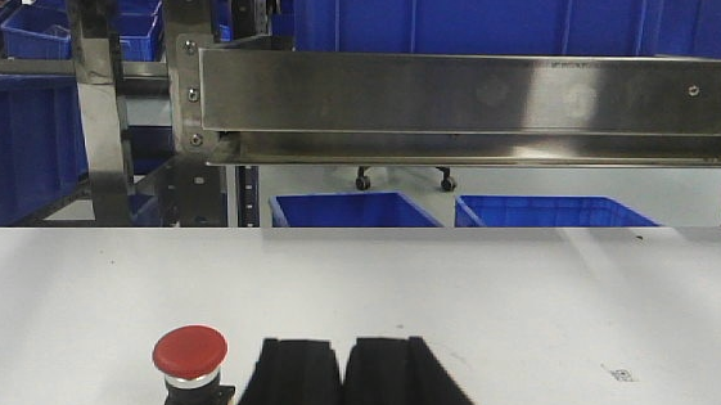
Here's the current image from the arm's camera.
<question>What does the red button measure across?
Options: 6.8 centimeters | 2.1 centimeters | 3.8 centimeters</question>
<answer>3.8 centimeters</answer>
